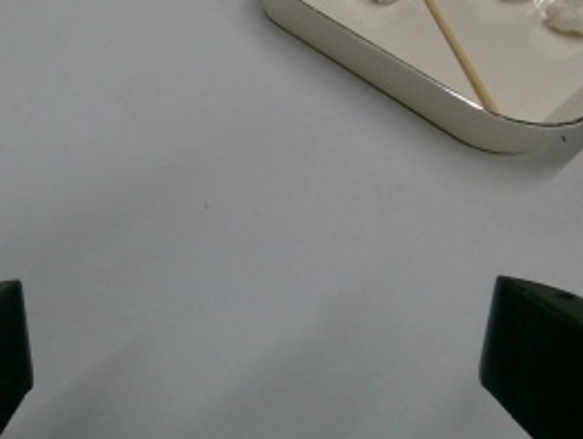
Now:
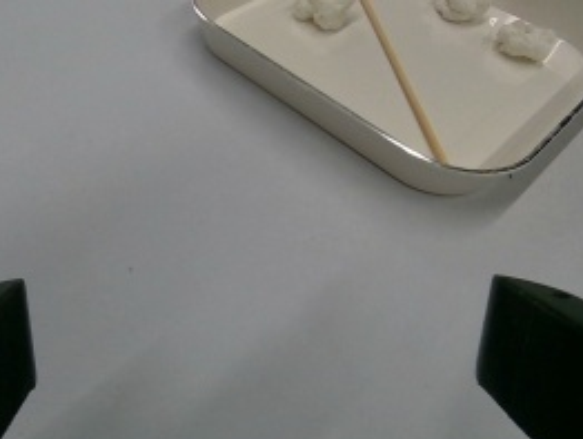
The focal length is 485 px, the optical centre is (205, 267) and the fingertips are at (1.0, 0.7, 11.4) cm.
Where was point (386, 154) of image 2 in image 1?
[443, 109]
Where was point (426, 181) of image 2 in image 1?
[482, 138]
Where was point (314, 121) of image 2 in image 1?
[371, 81]
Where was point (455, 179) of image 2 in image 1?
[510, 131]
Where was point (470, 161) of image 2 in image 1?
[527, 118]
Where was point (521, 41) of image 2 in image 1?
[572, 15]
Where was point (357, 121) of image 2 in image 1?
[413, 72]
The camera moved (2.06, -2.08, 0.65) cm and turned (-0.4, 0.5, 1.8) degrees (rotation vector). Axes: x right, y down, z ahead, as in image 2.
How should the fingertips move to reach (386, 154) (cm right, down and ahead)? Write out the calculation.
Same point in image 1: (443, 109)
Lens distortion: small
Without the rotation = (443, 109) rotated by (0.4, -0.5, -1.8) degrees = (433, 99)
Parallax in y = 99 - 154 = -55 px
Pixels from centre = 99 - 267 = -168 px
Depth = (focal length × move down - pixels from centre × move ahead) / parallax = (485 × (-2.08) - (-168) × 0.65) / (-55) = (-1008.8 - (-109.2)) / (-55) = -899.6 / (-55) = 16.4 cm
Right of the camera = (x - centre x) × depth / focal length = (386 - 205) × 16.4 / 485 = 6.1 cm
Down from the camera = (y - centre y) × depth / focal length = (154 - 267) × 16.4 / 485 = -3.8 cm
From the fingertips = (right, down, depth) - fingertips = (6.1, -3.8, 16.4) - (1.0, 0.7, 11.4) = (5.1, -4.5, 5.0) cm
Would the fingertips close on that exact spot? no
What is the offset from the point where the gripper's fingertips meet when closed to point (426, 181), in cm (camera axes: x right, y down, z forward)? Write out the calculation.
Same point in image 1: (482, 138)
Lens distortion: small
Without the rotation = (482, 138) rotated by (0.4, -0.5, -1.8) degrees = (473, 126)
Parallax in y = 126 - 181 = -55 px
Pixels from centre = 126 - 267 = -141 px
Depth = (focal length × move down - pixels from centre × move ahead) / parallax = (485 × (-2.08) - (-141) × 0.65) / (-55) = (-1008.8 - (-91.65)) / (-55) = -917.15 / (-55) = 16.7 cm
Right of the camera = (x - centre x) × depth / focal length = (426 - 205) × 16.7 / 485 = 7.6 cm
Down from the camera = (y - centre y) × depth / focal length = (181 - 267) × 16.7 / 485 = -3.0 cm
From the fingertips = (right, down, depth) - fingertips = (7.6, -3.0, 16.7) - (1.0, 0.7, 11.4) = (6.6, -3.7, 5.3) cm
Would the fingertips close on that exact spot? no
